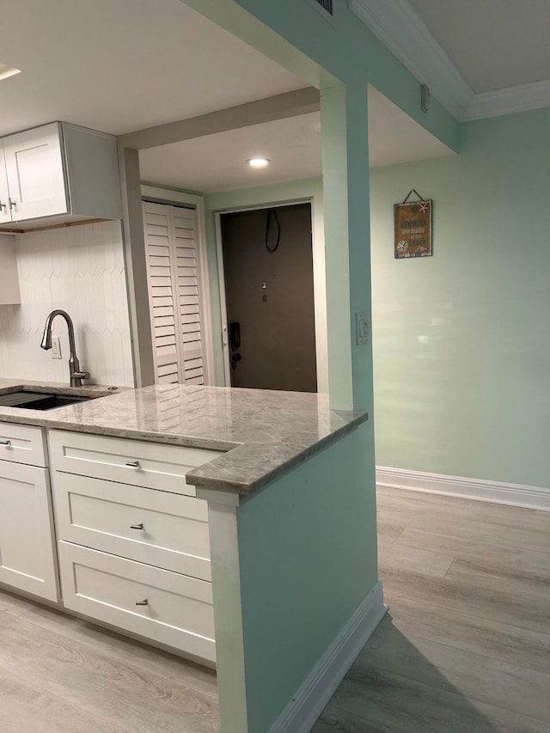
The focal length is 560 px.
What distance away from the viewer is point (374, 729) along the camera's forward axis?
1746 mm

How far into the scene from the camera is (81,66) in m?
1.95

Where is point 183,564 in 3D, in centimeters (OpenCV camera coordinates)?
(-32, 69, 195)

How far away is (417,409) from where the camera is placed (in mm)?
3686

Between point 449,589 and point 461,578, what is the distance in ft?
0.40

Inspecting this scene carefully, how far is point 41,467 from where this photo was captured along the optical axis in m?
2.29

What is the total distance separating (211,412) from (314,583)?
0.76 metres

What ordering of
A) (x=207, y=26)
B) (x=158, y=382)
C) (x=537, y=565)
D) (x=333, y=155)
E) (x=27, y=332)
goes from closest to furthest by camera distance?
(x=207, y=26) < (x=333, y=155) < (x=537, y=565) < (x=27, y=332) < (x=158, y=382)

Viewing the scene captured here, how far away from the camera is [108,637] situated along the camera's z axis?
2.26 meters

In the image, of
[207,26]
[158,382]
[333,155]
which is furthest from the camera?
[158,382]

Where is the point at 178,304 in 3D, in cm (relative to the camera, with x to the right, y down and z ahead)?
(-73, -47, 421)

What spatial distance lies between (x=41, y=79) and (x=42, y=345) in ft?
3.97

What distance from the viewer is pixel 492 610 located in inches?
92.4

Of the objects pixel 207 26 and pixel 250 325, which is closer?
pixel 207 26

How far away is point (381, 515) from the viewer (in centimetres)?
334

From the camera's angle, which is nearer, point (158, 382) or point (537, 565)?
point (537, 565)

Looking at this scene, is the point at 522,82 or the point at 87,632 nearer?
the point at 87,632

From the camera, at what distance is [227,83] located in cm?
214

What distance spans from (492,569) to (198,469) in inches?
73.6

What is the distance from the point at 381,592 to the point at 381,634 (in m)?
0.20

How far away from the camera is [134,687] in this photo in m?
1.96

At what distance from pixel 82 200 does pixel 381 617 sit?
2270 millimetres

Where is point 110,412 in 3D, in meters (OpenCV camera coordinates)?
(-0.67, 0.19, 2.28)
